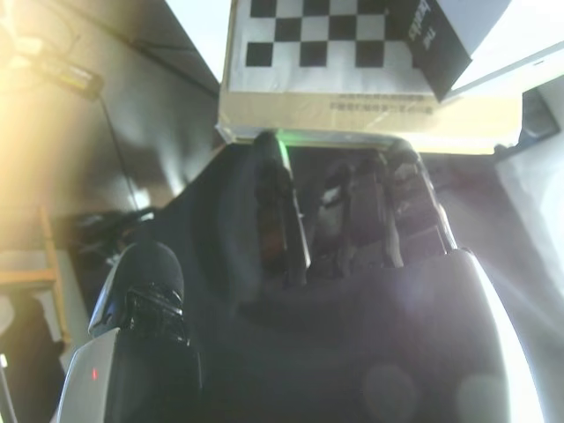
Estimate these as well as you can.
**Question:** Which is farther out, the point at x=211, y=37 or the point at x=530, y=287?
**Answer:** the point at x=530, y=287

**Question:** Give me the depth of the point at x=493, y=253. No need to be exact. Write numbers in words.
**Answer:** four hundred sixty-three millimetres

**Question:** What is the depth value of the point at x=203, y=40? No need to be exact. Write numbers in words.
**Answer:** three hundred forty millimetres

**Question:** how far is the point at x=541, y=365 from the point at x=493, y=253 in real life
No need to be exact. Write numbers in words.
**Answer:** one hundred ninety-seven millimetres

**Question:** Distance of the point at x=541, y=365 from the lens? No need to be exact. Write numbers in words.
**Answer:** four hundred fifty-eight millimetres

